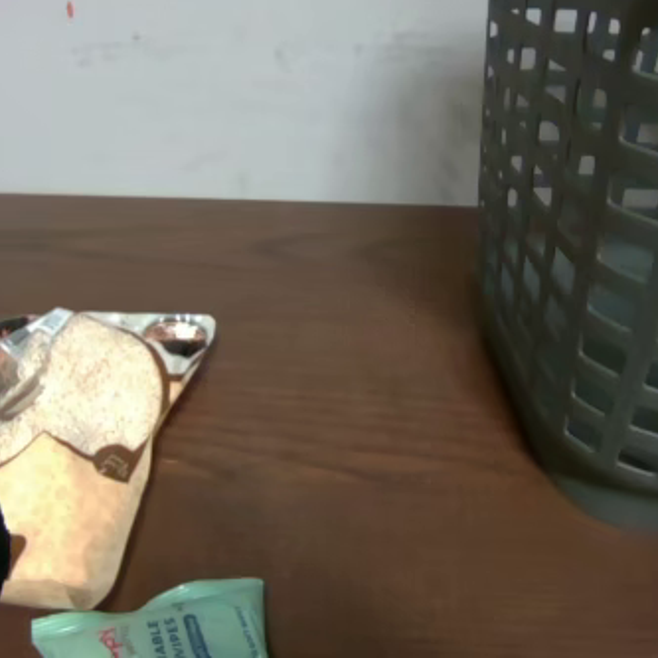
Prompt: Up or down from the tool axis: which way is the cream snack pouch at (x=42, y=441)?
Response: Down

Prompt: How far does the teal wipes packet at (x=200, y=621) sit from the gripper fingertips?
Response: Approximately 157 mm

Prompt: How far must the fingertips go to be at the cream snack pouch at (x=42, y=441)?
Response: Approximately 253 mm

